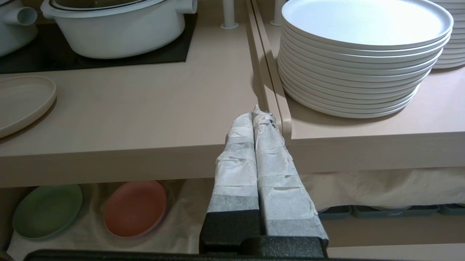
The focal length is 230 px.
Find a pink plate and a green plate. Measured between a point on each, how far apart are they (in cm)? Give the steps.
Pink plate: pixel (134, 208), depth ~ 73.4 cm
Green plate: pixel (47, 212), depth ~ 73.2 cm
Offset in the image plane ~ 28.4 cm
Depth offset = 73.4 - 73.2 = 0.2 cm
Total distance = sqrt(offset in the image plane**2 + depth offset**2) = sqrt(28.4**2 + 0.2**2) = 28.4 cm
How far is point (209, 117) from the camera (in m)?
0.39
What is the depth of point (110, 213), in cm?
71.0
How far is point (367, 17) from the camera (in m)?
0.36
